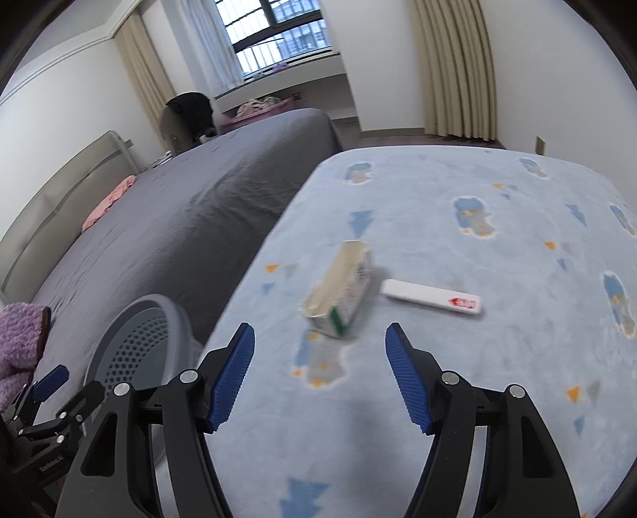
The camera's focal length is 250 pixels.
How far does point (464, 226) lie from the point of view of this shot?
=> The camera is 24.8 cm from point (464, 226).
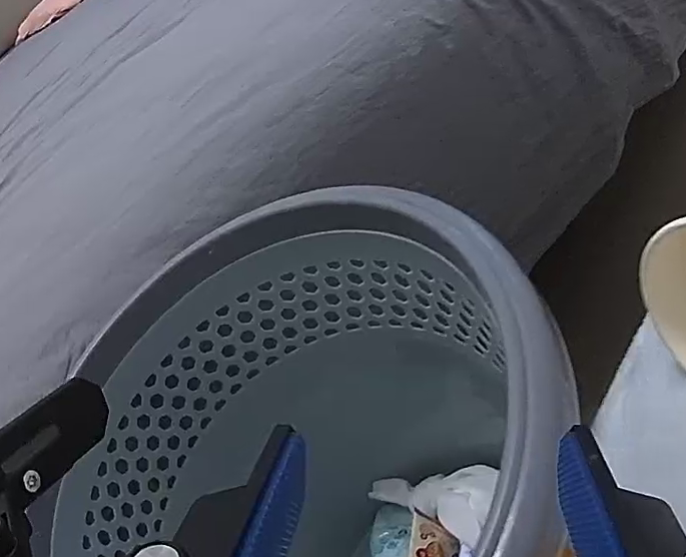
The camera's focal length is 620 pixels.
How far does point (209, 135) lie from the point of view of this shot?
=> The camera is 39.5 cm from point (209, 135).
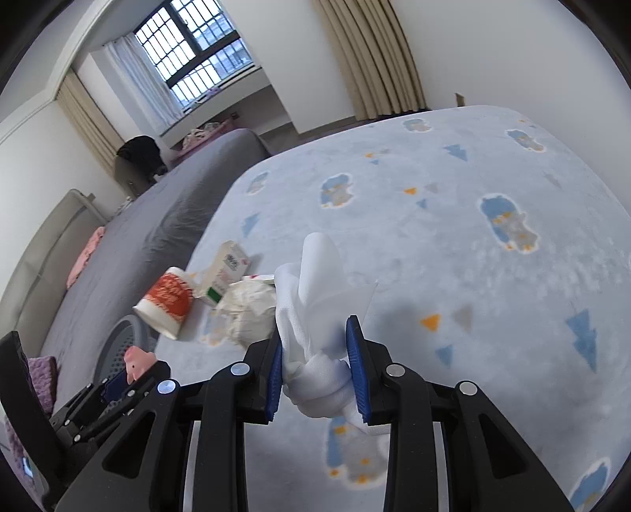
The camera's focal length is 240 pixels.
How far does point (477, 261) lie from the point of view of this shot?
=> The camera is 18.3 cm from point (477, 261).
